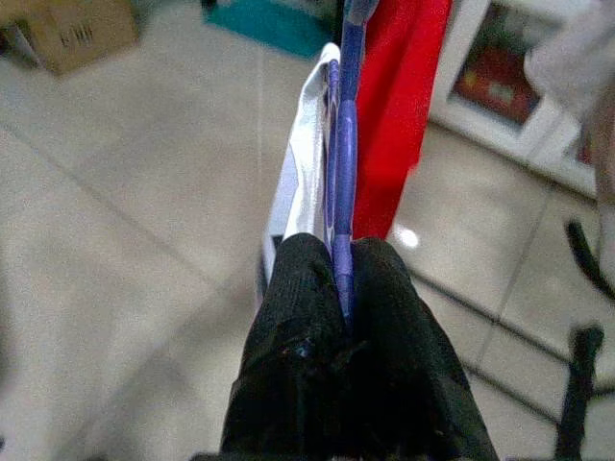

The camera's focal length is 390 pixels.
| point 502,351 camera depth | 849 millimeters |
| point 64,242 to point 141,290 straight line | 224 millimeters |
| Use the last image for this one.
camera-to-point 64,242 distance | 882 millimeters |
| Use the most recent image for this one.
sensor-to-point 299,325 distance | 60 millimeters |
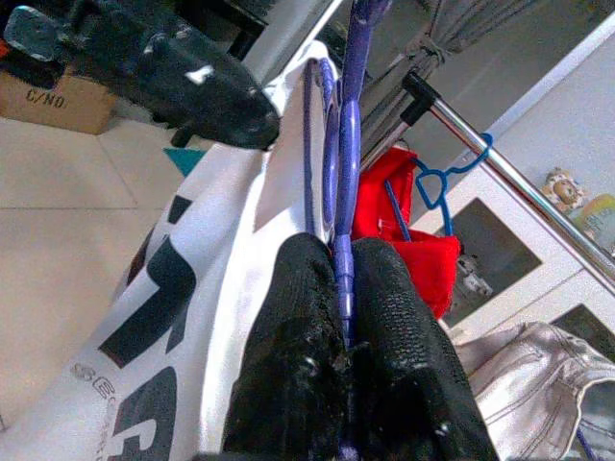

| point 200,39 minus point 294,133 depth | -33 millimeters |
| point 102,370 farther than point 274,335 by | 180 millimeters |
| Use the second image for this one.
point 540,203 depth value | 508 millimeters |
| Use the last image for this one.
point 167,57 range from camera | 127 millimeters |
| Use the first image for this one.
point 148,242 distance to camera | 904 millimeters |
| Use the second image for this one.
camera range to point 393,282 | 73 millimeters |
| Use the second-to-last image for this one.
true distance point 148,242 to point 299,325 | 921 millimeters |
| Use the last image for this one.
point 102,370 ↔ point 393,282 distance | 234 millimeters |
